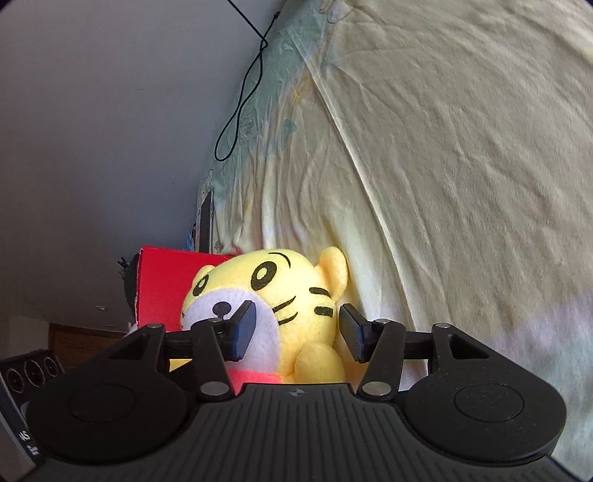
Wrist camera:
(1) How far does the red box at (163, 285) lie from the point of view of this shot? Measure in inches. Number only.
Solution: 11.5
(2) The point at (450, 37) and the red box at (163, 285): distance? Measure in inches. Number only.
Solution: 13.8
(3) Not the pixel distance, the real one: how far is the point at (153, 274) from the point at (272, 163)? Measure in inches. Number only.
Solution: 7.4
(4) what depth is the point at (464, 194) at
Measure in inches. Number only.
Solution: 4.3
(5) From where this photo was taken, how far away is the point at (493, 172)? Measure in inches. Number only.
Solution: 3.8
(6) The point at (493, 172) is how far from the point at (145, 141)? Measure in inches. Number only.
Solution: 28.5
